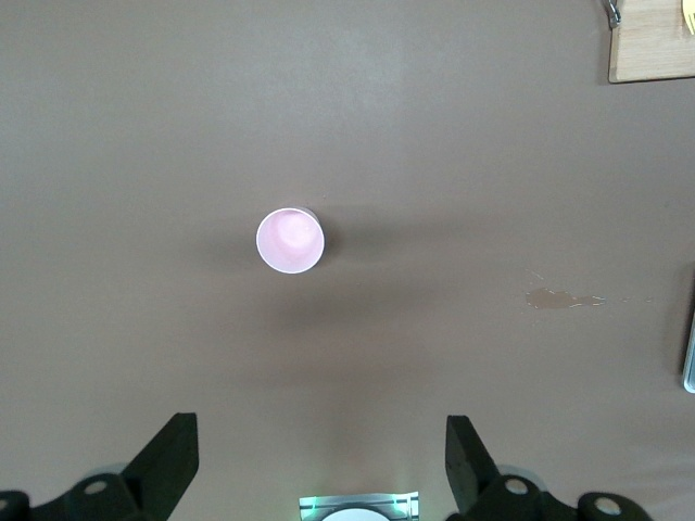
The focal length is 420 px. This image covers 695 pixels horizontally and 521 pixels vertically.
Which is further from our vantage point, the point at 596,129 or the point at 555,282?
the point at 555,282

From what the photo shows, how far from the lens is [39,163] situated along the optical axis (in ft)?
1.714

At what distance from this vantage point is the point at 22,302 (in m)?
0.572

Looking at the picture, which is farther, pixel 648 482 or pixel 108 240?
pixel 648 482

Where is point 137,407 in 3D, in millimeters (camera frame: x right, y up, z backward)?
(-317, -211, -619)

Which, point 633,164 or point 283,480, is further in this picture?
point 283,480

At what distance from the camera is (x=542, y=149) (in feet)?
1.737

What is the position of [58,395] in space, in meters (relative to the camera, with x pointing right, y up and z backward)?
(-0.430, -0.192, -0.612)

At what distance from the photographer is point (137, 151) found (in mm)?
521

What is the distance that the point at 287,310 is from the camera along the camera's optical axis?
58.3 cm

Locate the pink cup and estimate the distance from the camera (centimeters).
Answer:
(290, 239), 54.7 centimeters

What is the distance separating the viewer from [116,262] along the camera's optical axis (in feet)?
1.834

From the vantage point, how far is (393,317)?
1.931 ft

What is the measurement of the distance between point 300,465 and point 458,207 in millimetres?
457

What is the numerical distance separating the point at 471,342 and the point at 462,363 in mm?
35

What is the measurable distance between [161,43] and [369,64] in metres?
0.245

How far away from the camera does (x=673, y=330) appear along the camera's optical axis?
23.73 inches

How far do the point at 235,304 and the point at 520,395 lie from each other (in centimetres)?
43.9
